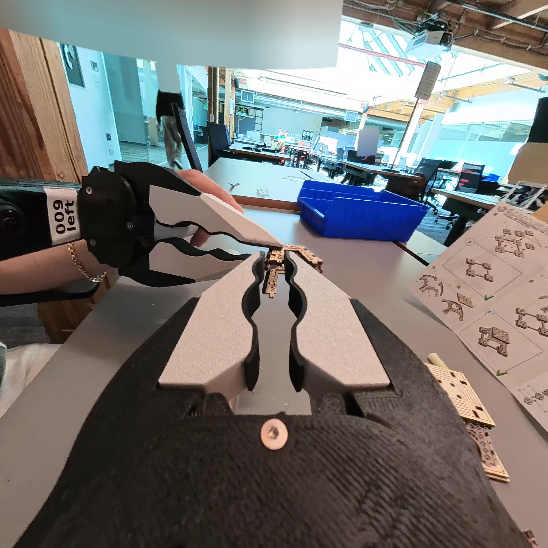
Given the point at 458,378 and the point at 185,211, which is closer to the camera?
the point at 185,211

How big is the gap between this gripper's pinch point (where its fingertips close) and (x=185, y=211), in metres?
0.068

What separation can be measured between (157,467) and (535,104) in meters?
7.615

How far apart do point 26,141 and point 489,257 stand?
955mm

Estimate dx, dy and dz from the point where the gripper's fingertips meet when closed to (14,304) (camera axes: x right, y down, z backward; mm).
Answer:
(-325, 52, -136)

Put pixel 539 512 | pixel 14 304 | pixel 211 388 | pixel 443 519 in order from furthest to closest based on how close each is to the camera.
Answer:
pixel 14 304 → pixel 539 512 → pixel 211 388 → pixel 443 519

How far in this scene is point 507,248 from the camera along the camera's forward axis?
291mm

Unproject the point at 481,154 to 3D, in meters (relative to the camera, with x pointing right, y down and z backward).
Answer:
(4.464, -2.568, -4.942)

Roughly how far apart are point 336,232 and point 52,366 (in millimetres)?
543

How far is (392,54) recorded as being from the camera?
4.828 metres

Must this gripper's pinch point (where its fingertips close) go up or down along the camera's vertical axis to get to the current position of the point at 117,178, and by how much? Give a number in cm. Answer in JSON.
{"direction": "up", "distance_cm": 5.3}

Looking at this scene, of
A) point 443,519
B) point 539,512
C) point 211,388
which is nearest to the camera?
point 443,519

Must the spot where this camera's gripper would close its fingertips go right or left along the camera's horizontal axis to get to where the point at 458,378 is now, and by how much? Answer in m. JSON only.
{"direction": "right", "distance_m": 0.162}

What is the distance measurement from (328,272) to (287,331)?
0.593 ft

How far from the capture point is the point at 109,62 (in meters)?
3.911

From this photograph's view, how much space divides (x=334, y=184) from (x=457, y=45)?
6.106 meters

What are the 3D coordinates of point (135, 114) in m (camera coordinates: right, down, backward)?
(-2.590, -2.980, -4.306)

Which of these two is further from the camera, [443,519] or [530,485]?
[530,485]

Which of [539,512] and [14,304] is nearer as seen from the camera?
[539,512]

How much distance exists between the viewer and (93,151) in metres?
3.634

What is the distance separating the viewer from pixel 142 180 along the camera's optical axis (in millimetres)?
163

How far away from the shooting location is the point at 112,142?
416.4 centimetres

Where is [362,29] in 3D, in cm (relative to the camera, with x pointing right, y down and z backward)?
(169.0, -469.6, -441.2)

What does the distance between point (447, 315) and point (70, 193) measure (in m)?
0.441

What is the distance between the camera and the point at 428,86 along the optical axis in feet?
8.707

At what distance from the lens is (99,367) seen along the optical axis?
0.200 meters

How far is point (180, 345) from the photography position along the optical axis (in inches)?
2.90
